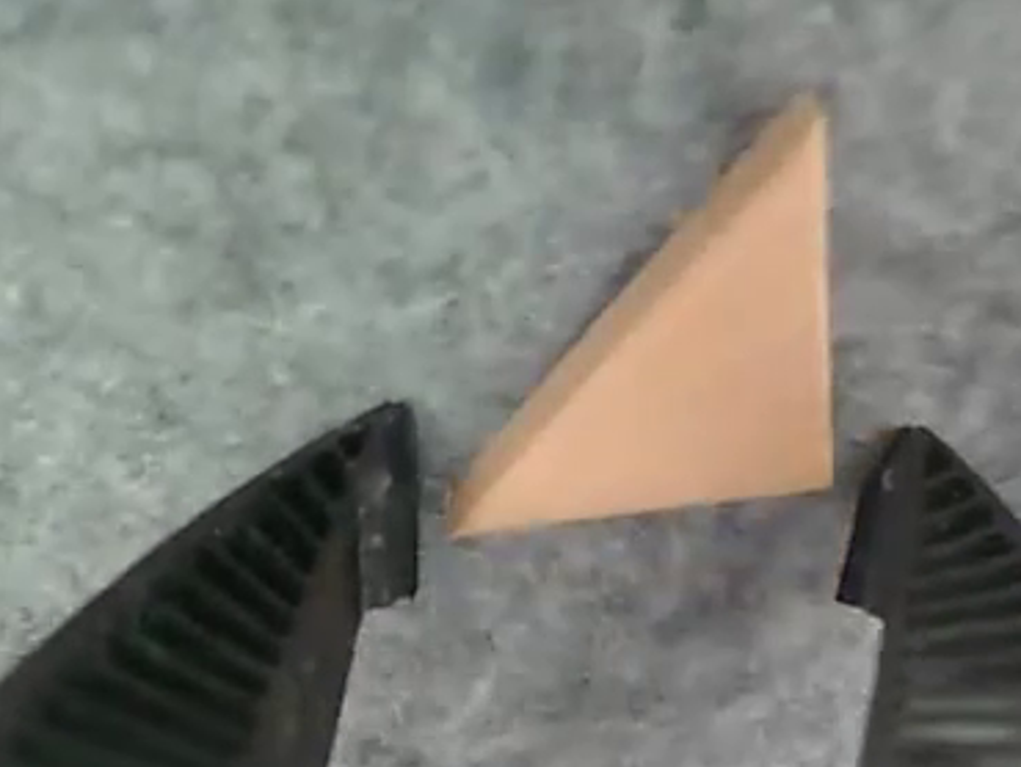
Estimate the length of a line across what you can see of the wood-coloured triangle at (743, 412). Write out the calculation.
Actual size ≈ 2.5 cm
Endpoints: (614, 300), (827, 484)
Size in the image = √((827 - 614)² + (484 - 300)²) = 281 px
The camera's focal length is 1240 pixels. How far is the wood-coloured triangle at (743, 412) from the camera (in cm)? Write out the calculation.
Depth = focal length × actual size / size in the image = 1240 × 2.5 / 281 = 11.0 cm
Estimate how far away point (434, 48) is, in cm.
10.2
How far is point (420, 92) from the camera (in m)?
0.104
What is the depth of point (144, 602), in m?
0.094
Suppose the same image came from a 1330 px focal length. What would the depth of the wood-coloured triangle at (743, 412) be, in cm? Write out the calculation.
Depth = focal length × actual size / size in the image = 1330 × 2.5 / 281 = 11.8 cm
